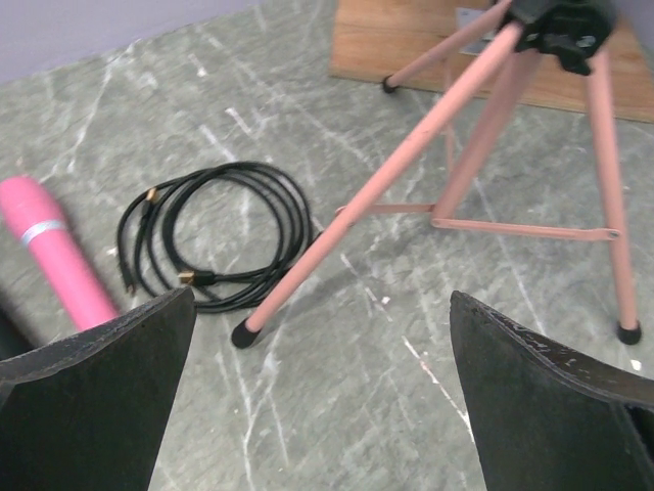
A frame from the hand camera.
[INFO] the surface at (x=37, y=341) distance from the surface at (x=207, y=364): 5.7 inches
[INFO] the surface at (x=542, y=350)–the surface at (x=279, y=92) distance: 19.8 inches
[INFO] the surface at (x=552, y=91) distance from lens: 22.1 inches
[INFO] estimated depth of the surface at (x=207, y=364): 14.8 inches
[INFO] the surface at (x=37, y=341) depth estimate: 14.8 inches
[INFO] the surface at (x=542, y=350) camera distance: 3.6 inches
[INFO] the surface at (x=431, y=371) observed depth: 15.3 inches
